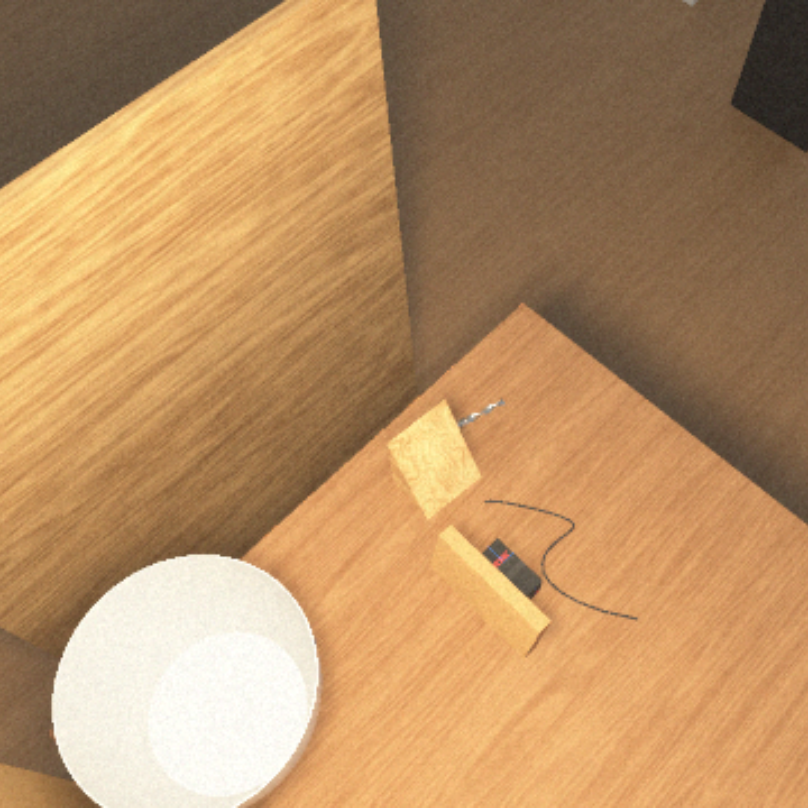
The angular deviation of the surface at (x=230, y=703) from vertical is 90°.
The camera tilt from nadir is 27°.
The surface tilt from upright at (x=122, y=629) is 10°.
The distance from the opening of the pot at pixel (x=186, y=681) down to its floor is 17.1 centimetres.
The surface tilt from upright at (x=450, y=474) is 30°.
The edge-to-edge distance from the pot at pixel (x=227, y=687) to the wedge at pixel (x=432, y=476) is 20.3 centimetres.
